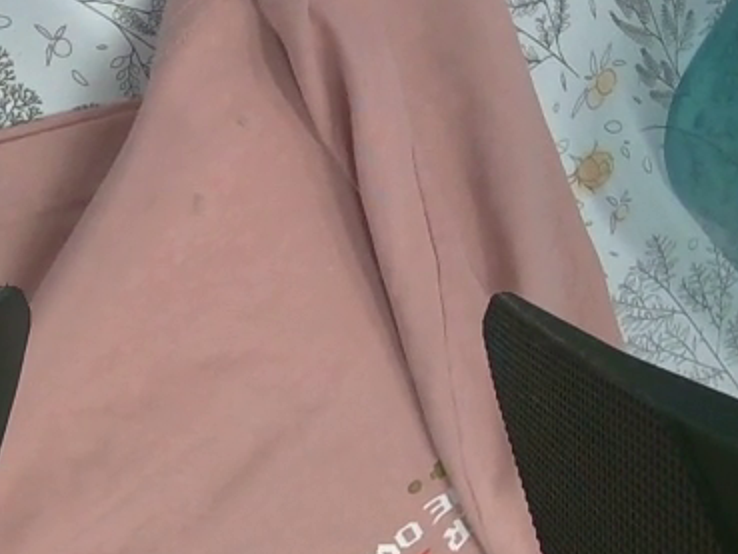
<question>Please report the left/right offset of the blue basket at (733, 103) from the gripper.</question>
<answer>right by 21.7 cm</answer>
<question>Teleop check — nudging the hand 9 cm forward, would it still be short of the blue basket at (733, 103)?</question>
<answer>yes</answer>
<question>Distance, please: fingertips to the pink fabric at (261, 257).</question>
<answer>about 14.0 cm</answer>
